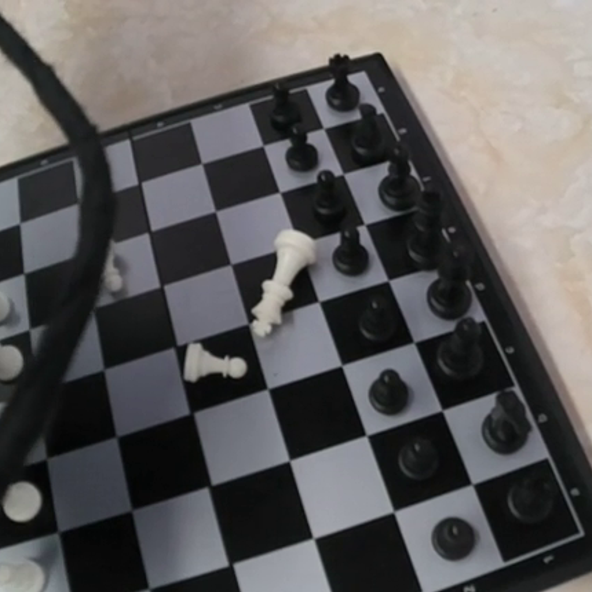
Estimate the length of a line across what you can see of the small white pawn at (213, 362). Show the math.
True size ≈ 2.4 cm
Endpoints: (185, 362), (245, 362)
Size in the image = 245 − 185 = 60 px
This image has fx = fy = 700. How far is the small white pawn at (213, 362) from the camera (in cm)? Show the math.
Distance = focal length × true size ÷ size in the image = 700 × 2.4 ÷ 60 = 28.0 cm
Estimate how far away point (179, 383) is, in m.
0.286
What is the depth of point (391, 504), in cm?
25.9
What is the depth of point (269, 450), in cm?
27.1
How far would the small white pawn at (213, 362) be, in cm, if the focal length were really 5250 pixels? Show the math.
Distance = focal length × true size ÷ size in the image = 5250 × 2.4 ÷ 60 = 210.0 cm
